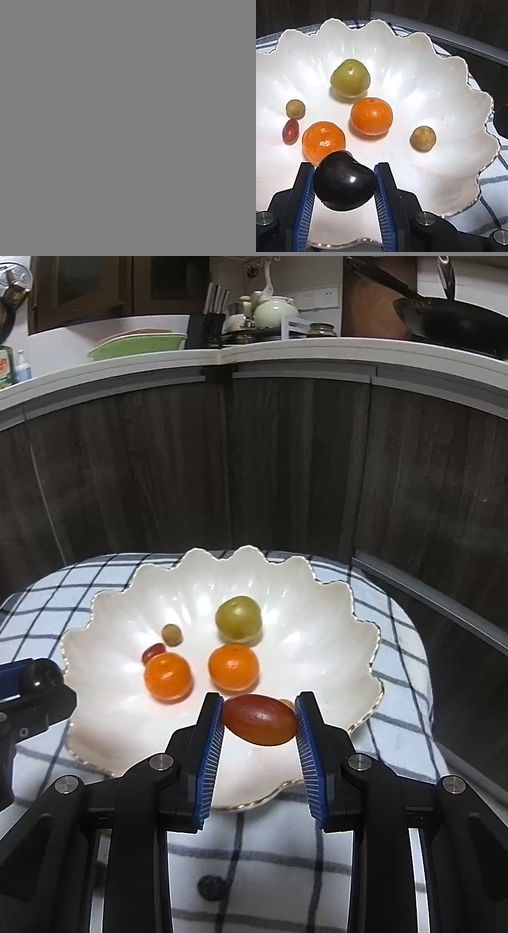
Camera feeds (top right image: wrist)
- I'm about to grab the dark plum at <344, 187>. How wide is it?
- 1 inch
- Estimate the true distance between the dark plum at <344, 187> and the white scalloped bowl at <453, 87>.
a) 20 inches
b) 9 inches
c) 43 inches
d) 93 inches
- b) 9 inches
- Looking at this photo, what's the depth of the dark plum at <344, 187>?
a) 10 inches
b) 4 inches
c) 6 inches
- b) 4 inches
